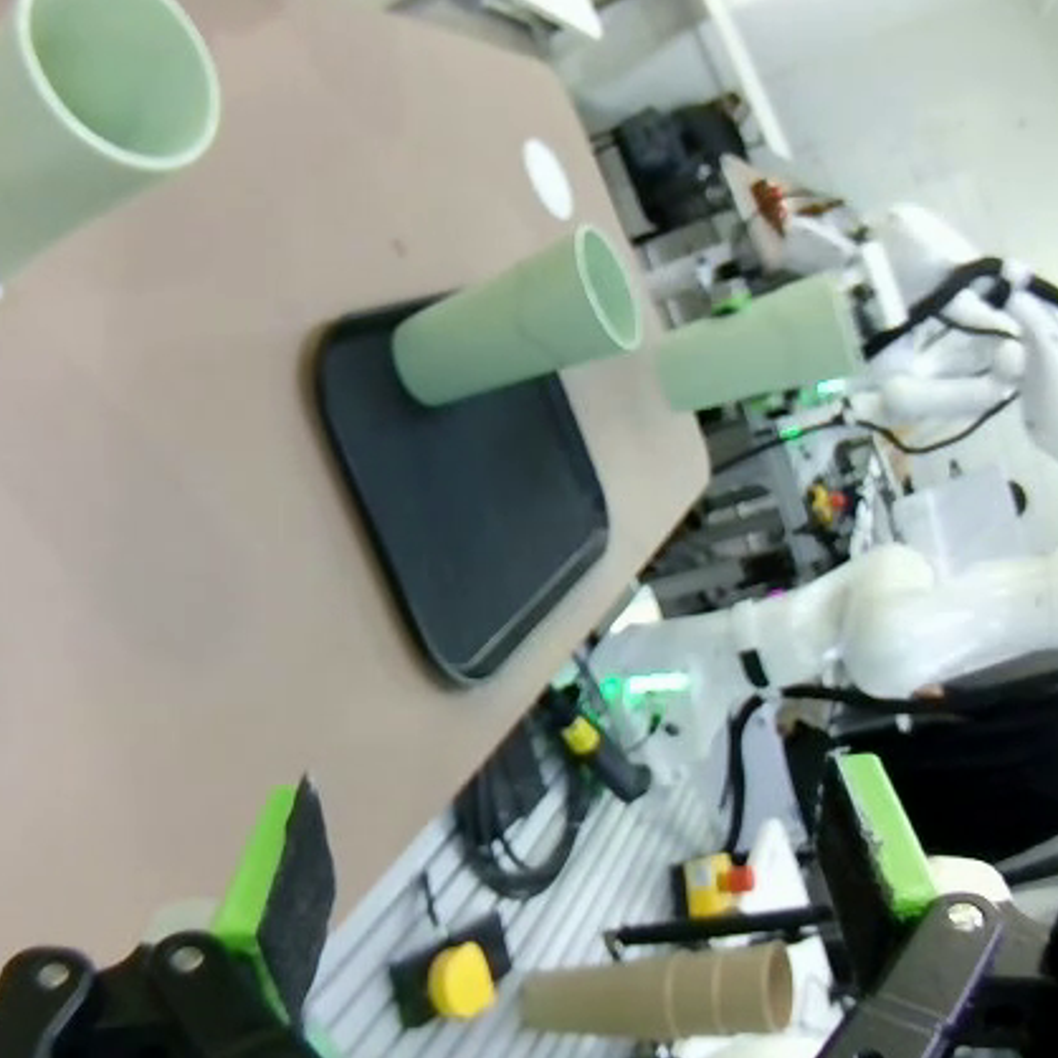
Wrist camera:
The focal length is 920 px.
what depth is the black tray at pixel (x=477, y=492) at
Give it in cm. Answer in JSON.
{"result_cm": 69.5}
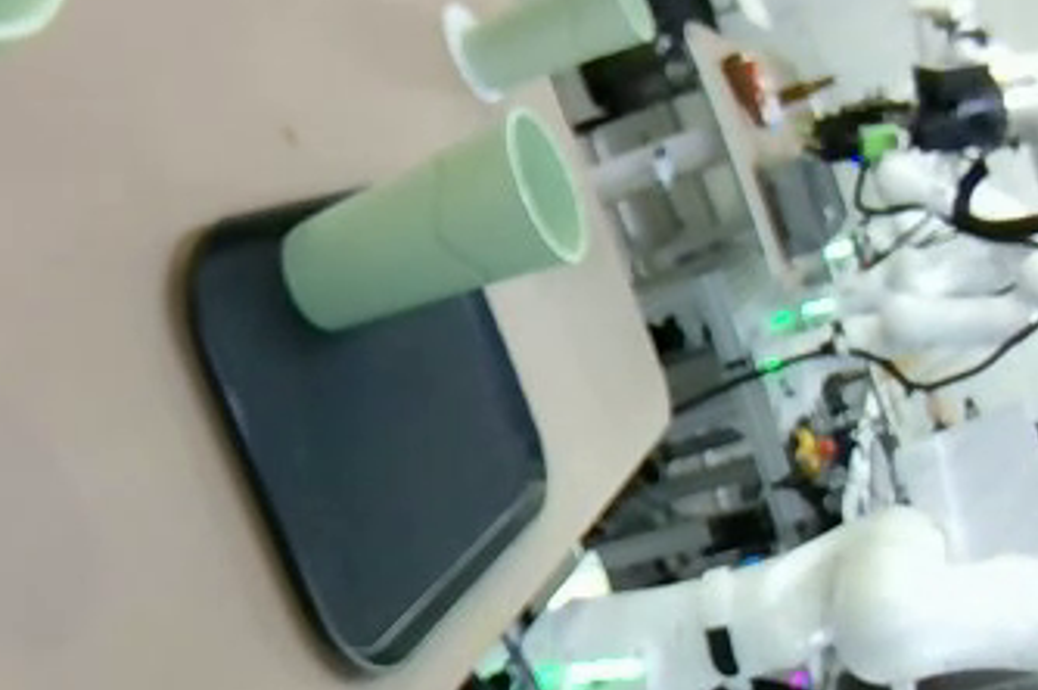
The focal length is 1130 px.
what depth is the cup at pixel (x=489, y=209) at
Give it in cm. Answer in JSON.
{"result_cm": 56.4}
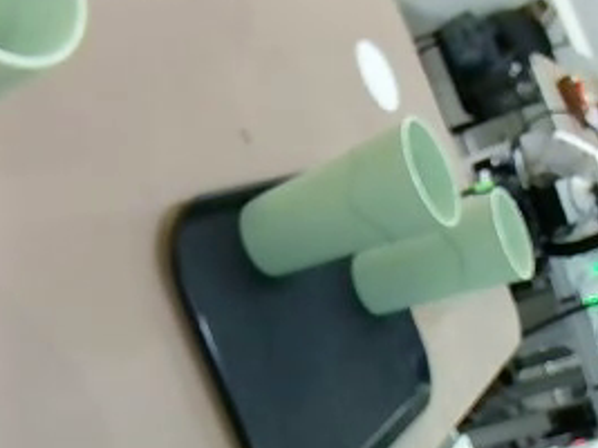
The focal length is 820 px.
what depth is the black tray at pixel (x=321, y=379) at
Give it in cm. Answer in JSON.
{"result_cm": 69.2}
